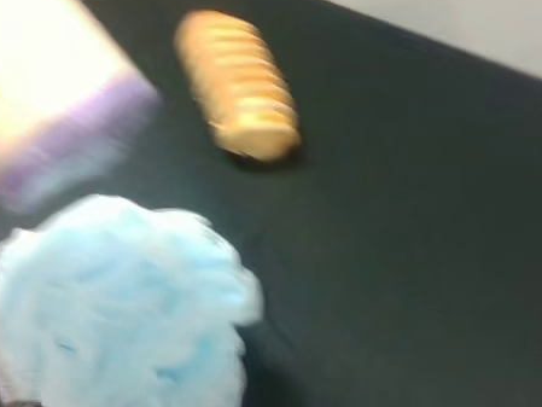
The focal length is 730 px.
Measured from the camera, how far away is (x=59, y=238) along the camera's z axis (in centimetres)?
36.4

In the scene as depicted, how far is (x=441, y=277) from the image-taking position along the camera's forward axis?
47.6cm

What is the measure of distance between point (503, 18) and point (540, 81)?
0.06 meters

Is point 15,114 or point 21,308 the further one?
point 21,308

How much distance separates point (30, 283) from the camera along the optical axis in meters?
0.36

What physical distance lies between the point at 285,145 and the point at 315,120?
47 mm

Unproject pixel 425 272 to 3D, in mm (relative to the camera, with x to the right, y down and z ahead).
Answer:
(102, 45, 478)

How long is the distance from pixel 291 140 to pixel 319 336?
146mm

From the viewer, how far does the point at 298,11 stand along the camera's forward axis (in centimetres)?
63.5

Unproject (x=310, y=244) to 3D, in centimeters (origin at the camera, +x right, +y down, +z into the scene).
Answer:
(2.7, 2.7, 49.0)

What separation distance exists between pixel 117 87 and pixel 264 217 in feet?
0.93

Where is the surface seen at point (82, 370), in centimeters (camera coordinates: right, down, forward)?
(-8.9, 7.9, 35.4)

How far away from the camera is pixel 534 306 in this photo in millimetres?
464

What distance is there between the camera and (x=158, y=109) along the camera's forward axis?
565 mm

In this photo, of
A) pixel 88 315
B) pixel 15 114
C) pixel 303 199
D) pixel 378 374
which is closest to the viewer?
pixel 15 114

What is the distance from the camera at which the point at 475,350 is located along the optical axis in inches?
17.53

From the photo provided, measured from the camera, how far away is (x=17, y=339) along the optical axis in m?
0.36

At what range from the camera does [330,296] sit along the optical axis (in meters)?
0.47

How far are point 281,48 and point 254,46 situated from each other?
0.06 m

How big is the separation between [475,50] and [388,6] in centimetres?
8.1

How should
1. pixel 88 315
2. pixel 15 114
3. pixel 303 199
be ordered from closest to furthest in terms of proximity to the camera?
1. pixel 15 114
2. pixel 88 315
3. pixel 303 199

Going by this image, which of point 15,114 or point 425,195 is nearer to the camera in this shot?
point 15,114
